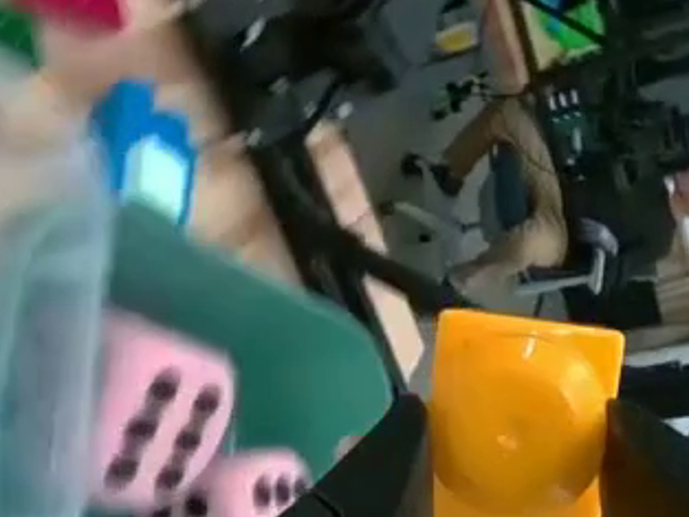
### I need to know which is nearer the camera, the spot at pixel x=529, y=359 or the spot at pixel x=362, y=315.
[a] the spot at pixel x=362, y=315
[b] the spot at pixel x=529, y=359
b

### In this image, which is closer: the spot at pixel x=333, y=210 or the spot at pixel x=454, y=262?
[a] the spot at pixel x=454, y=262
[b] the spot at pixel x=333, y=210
b

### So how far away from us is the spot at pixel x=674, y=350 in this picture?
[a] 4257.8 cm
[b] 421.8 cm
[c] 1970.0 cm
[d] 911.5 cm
b

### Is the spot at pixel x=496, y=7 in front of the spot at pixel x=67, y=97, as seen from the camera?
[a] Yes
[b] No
b

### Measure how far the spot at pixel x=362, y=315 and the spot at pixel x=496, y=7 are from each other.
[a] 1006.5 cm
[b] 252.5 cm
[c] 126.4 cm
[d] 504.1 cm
c

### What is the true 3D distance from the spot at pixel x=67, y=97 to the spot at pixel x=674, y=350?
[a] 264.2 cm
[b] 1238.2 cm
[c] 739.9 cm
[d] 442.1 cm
d

